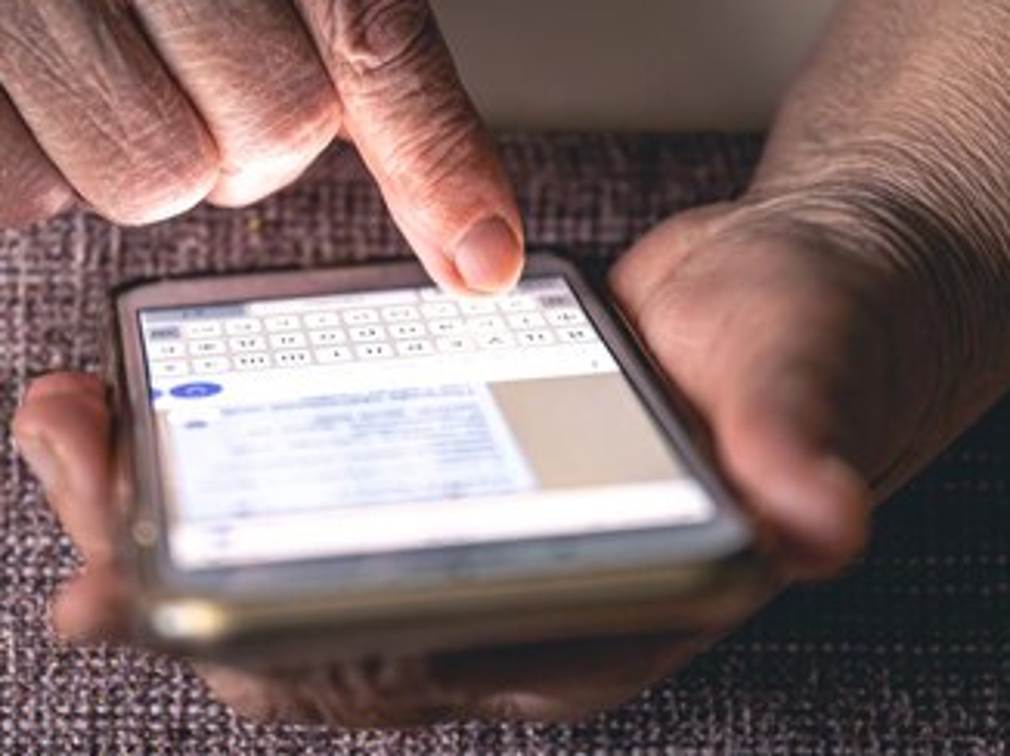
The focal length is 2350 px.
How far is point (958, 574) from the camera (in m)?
0.357
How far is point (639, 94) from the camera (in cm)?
37.6
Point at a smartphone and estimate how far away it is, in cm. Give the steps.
Pixel: (410, 466)
Opposite edges: (125, 435), (745, 515)
Apparent size = √((745 − 125)² + (515 − 435)²) = 625 px
True size ≈ 7.5 cm
Distance = focal length × true size / apparent size = 2350 × 7.5 / 625 = 28.2 cm
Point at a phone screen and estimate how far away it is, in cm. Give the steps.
Pixel: (401, 426)
Opposite edges: (153, 413), (673, 444)
Apparent size = √((673 − 153)² + (444 − 413)²) = 521 px
True size ≈ 6.5 cm
Distance = focal length × true size / apparent size = 2350 × 6.5 / 521 = 29.3 cm
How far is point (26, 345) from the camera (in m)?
0.361
